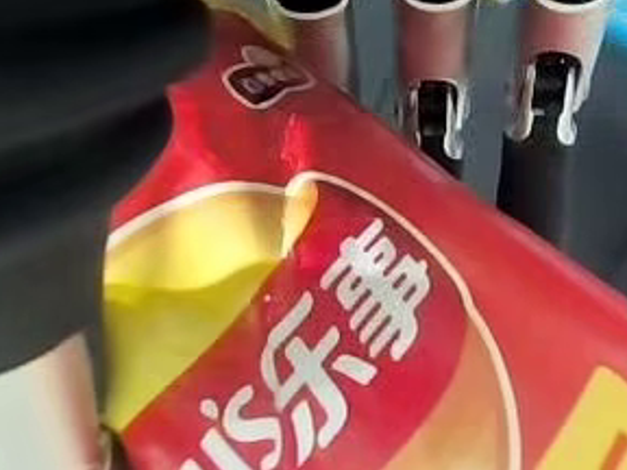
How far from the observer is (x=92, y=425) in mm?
91

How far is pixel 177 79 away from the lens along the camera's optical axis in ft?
0.220

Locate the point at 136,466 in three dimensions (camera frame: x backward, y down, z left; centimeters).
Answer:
(-9.7, 3.2, 2.4)

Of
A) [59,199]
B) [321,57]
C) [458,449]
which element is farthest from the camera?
[321,57]

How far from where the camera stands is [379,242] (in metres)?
0.092

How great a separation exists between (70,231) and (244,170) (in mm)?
36

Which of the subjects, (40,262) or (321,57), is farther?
(321,57)

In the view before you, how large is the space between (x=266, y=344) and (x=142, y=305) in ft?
0.061

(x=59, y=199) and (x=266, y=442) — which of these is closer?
(x=59, y=199)

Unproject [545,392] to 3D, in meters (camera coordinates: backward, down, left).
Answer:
(-0.087, 0.021, -0.030)

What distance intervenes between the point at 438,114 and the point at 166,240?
70 millimetres

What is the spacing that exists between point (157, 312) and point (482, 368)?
1.77 inches

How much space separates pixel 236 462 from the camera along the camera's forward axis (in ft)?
0.307

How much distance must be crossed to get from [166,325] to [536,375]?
51 millimetres

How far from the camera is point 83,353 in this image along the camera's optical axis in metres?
0.081

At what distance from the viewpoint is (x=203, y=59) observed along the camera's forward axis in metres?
0.069

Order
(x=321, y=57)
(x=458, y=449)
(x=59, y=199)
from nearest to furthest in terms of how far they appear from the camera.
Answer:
1. (x=59, y=199)
2. (x=458, y=449)
3. (x=321, y=57)

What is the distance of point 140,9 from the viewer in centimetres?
6.3

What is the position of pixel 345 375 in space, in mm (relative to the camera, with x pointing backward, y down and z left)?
(-92, 19, -4)

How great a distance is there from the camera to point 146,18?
0.063 meters

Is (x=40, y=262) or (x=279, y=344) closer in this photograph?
(x=40, y=262)

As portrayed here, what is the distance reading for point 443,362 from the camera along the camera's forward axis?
8.9 cm
